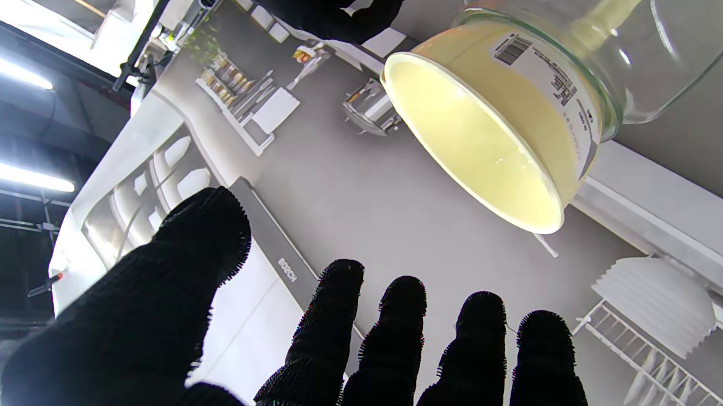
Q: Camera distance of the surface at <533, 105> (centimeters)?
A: About 12.0 centimeters
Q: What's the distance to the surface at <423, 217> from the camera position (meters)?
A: About 0.500 meters
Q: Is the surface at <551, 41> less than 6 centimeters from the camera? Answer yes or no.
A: No
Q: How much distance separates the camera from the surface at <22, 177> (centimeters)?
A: About 232.3 centimeters
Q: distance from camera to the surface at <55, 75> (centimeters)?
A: About 252.4 centimeters
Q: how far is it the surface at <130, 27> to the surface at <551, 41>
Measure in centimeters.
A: About 262.0 centimeters
